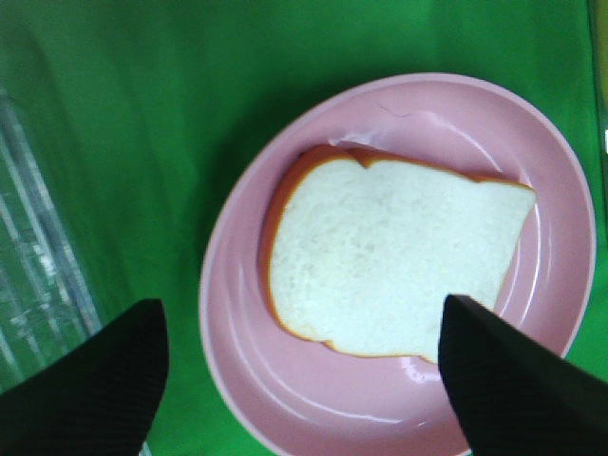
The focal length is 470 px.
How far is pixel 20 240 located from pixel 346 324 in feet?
0.490

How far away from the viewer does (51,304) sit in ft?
0.691

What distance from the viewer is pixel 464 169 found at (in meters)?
0.244

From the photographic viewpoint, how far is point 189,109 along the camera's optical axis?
8.12 inches

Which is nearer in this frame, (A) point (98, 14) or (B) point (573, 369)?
(B) point (573, 369)

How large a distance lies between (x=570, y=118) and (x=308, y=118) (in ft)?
0.557

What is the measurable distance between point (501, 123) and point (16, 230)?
22.6 cm

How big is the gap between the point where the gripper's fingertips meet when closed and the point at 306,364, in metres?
0.136

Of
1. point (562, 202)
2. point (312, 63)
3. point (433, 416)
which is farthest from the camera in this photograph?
point (433, 416)

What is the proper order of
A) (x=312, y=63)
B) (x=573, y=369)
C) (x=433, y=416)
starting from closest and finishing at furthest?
(x=573, y=369)
(x=312, y=63)
(x=433, y=416)

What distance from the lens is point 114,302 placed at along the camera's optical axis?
21.7 cm

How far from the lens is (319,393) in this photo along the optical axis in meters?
0.252

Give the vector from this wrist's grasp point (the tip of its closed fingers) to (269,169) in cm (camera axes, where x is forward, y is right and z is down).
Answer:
(8.0, -1.4, -4.8)

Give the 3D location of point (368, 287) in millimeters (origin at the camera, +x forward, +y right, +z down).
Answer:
(224, 32, 38)

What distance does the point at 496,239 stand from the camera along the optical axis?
239 millimetres

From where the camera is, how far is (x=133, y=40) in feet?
0.636

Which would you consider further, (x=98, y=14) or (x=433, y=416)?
(x=433, y=416)

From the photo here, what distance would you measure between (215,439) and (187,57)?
7.63 inches

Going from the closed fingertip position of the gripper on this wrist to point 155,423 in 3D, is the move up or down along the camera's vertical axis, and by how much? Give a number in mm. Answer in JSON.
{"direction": "down", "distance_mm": 77}

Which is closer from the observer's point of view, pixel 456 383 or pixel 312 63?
pixel 456 383

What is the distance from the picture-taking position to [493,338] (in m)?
0.094

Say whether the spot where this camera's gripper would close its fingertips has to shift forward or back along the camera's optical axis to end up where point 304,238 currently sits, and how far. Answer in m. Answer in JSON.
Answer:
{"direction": "forward", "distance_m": 0.091}

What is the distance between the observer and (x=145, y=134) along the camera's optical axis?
203mm

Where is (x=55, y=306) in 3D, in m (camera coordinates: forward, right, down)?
(0.211, -0.110, 0.044)

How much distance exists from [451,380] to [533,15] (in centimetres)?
21.1

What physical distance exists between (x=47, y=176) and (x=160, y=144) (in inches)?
1.84

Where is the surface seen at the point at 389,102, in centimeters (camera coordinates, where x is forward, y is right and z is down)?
(21.6, 4.0, -4.8)
